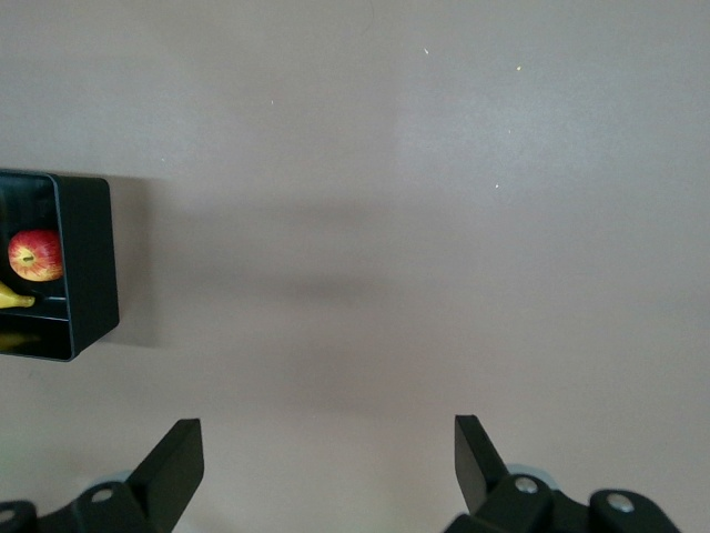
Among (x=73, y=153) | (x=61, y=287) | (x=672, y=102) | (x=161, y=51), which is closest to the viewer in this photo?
(x=672, y=102)

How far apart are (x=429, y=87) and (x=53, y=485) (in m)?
0.892

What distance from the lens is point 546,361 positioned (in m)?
0.566

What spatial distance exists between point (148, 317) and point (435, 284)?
1.396 feet

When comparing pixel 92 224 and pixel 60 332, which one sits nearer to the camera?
pixel 92 224

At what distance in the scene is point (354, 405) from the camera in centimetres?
62.2

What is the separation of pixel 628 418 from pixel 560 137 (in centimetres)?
38.0

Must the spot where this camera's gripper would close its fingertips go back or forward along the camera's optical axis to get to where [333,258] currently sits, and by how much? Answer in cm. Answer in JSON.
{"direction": "forward", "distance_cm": 41.3}

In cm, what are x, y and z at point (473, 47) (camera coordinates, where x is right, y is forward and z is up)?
(13.4, 49.5, 25.6)

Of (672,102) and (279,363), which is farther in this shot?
(279,363)

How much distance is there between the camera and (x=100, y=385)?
2.238 ft

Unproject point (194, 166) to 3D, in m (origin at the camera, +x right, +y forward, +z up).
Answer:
(-0.219, 0.575, 0.137)

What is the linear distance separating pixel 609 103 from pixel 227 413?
2.169 ft

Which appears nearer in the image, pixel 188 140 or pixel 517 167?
pixel 517 167

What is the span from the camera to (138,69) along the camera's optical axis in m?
0.557

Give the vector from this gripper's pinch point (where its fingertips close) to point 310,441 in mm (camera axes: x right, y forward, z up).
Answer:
(-61, 483, -202)

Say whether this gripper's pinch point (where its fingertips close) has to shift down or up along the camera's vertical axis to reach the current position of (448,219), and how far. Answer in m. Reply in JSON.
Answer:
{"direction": "up", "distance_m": 0.122}

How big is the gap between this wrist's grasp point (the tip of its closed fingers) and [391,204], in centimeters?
41.4

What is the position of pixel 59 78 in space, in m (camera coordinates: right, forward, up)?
(-0.404, 0.575, 0.257)

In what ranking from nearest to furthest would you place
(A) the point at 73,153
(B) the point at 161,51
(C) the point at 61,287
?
(B) the point at 161,51
(A) the point at 73,153
(C) the point at 61,287

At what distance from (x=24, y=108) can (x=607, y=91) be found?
0.755 metres

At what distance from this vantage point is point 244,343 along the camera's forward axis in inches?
24.62

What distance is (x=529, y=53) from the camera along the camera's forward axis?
0.488 m

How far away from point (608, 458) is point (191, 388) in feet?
1.998

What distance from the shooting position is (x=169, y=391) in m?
0.665

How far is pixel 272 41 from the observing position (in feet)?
1.724

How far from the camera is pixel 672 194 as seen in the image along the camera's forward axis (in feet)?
1.638
